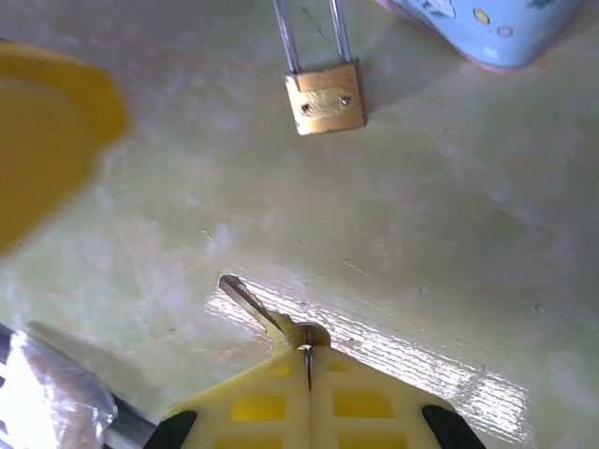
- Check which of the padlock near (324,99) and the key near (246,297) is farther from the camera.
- The key
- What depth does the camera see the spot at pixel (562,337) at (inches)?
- About 5.3 in
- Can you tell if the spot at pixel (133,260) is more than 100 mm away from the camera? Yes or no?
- Yes
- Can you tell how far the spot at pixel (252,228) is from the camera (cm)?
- About 17.7 cm
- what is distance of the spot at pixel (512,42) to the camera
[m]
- About 0.113 m
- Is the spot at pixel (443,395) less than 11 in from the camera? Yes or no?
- Yes
